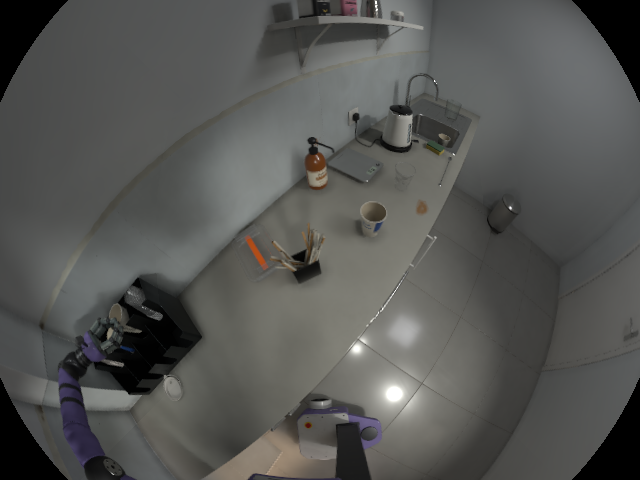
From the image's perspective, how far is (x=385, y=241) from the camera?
2.372ft

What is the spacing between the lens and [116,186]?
337mm

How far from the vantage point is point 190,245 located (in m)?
0.63

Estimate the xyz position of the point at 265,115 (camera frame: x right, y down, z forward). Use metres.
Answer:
(-0.177, -0.404, 0.583)

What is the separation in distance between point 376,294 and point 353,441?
2.452 feet

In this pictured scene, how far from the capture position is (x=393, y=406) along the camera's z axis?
1.07 meters

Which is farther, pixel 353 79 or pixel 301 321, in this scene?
pixel 353 79

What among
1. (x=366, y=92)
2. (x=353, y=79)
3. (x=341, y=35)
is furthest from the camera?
(x=366, y=92)

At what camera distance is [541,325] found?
3.573 ft

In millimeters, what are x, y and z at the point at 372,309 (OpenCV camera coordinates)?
(161, 213, 606)

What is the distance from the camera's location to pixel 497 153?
1.37 meters

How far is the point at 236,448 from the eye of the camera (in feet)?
1.27

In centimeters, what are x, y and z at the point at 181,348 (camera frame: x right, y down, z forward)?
(-45.8, 35.8, 52.3)

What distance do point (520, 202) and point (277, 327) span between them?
2.47m

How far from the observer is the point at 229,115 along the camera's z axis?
48.9cm

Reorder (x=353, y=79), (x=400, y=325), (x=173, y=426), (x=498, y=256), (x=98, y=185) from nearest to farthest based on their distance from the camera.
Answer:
(x=98, y=185) < (x=173, y=426) < (x=353, y=79) < (x=400, y=325) < (x=498, y=256)

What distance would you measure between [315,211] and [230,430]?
85.7 centimetres

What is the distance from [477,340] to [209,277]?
73.43 inches

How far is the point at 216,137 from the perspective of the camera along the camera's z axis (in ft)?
1.64

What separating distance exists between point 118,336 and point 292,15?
110.9cm

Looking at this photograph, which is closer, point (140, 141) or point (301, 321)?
point (140, 141)

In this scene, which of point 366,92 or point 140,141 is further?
point 366,92

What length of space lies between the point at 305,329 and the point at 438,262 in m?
1.46
